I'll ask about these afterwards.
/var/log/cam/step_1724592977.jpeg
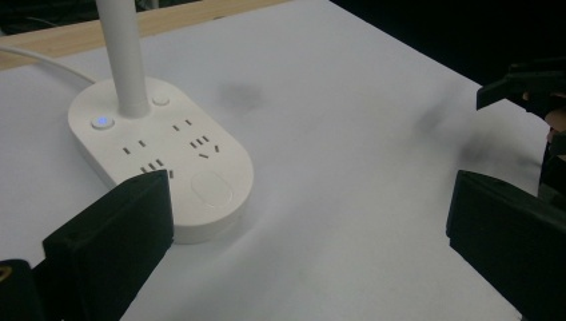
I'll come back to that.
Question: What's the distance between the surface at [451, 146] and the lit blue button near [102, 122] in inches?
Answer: 15.6 in

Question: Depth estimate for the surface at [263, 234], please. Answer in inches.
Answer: 9.4 in

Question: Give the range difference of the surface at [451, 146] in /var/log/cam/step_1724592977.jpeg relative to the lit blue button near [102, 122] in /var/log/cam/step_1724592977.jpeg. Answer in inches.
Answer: 5.9 in

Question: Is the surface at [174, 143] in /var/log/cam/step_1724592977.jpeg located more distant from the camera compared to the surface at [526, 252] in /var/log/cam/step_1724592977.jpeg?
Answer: yes

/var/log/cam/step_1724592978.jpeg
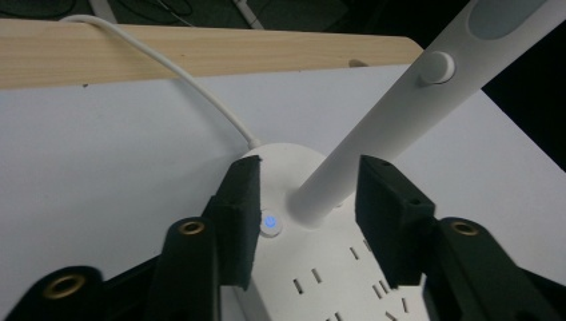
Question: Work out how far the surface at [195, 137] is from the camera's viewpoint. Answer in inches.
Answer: 8.3 in

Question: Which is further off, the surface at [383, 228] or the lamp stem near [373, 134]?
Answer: the lamp stem near [373, 134]

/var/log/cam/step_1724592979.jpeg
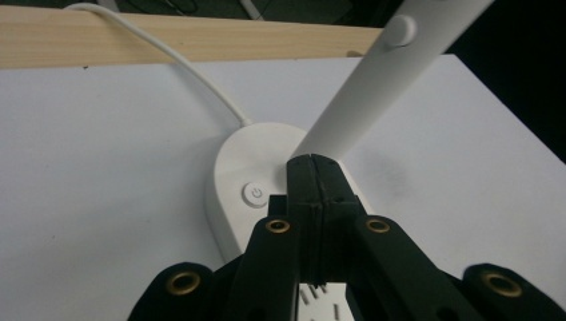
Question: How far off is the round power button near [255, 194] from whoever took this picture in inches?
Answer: 6.5 in

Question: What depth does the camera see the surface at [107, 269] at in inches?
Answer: 5.8 in

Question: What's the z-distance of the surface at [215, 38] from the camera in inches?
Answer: 12.6 in

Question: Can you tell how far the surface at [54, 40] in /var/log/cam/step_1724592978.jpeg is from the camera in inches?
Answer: 9.2 in

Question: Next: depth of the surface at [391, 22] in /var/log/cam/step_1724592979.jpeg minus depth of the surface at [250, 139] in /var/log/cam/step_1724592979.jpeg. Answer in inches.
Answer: -3.6 in

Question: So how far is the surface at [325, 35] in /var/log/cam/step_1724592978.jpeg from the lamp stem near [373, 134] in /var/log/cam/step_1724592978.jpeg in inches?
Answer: 14.3 in

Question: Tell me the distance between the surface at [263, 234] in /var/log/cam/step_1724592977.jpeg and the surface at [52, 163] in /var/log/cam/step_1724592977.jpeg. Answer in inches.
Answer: 7.1 in

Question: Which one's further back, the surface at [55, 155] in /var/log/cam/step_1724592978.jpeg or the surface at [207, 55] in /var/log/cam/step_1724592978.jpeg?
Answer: the surface at [207, 55] in /var/log/cam/step_1724592978.jpeg

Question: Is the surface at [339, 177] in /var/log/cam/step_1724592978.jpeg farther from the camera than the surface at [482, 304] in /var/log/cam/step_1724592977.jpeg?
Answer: no

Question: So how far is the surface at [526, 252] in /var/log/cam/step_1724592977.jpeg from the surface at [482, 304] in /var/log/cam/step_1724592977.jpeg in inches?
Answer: 9.4 in

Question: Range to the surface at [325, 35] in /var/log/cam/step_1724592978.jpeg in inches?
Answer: 17.0 in

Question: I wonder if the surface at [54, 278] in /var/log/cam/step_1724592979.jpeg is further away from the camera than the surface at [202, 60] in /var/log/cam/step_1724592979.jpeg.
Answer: no

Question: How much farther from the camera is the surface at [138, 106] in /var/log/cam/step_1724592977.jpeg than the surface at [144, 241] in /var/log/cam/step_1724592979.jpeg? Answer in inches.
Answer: 3.0 in

